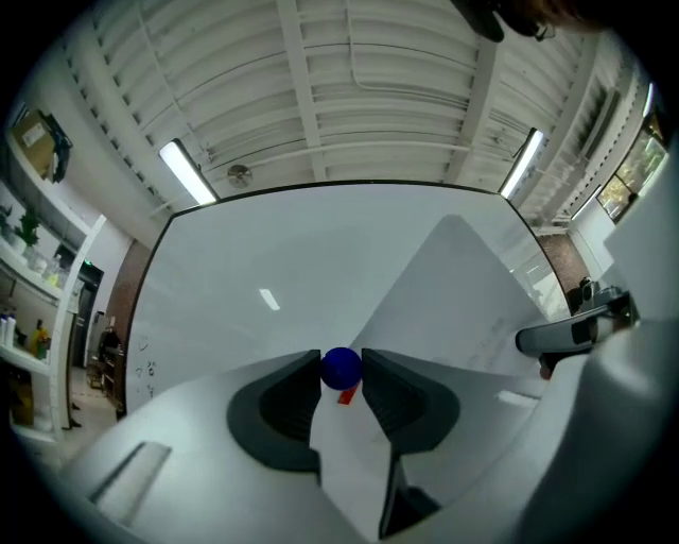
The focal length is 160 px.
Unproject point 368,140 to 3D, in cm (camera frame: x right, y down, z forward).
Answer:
(26.4, -117.6, 120.7)

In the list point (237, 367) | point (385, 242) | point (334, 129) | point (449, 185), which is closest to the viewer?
point (237, 367)

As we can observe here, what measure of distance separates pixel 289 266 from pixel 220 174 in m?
1.77

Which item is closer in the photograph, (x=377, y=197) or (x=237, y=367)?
(x=237, y=367)

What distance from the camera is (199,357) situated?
18.5cm

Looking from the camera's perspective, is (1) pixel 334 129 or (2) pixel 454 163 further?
(2) pixel 454 163

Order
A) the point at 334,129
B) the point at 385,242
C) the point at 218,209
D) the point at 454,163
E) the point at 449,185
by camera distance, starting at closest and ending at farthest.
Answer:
1. the point at 385,242
2. the point at 218,209
3. the point at 449,185
4. the point at 334,129
5. the point at 454,163

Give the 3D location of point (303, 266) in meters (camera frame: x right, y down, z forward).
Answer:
(-0.059, -0.007, 0.263)

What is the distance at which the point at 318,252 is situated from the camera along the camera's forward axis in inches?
10.85

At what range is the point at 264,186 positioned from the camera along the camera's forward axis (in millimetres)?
1489

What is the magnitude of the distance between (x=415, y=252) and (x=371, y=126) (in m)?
1.47

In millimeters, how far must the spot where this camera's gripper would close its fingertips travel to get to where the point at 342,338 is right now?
105

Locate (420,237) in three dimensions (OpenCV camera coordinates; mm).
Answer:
(160, -65, 293)

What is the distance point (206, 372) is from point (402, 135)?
1.88 metres

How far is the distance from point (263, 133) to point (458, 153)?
1.90 m

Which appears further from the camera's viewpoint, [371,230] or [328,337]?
[371,230]

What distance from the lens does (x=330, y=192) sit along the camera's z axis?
1.184ft

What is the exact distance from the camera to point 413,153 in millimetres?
1327

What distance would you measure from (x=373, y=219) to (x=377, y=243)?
64mm

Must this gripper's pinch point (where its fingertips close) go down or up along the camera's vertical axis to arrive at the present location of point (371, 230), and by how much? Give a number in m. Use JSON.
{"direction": "up", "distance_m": 0.131}

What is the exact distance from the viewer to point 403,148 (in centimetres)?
127.7

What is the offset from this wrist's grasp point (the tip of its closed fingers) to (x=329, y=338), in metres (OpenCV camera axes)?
(-0.022, 0.040, 0.098)

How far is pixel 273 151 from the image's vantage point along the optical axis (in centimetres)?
119.2

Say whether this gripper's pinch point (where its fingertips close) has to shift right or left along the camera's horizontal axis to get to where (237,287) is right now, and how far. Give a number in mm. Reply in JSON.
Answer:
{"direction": "left", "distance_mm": 182}

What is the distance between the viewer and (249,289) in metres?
0.24

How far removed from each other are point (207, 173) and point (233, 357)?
6.212ft

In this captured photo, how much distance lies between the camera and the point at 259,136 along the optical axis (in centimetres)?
104.6
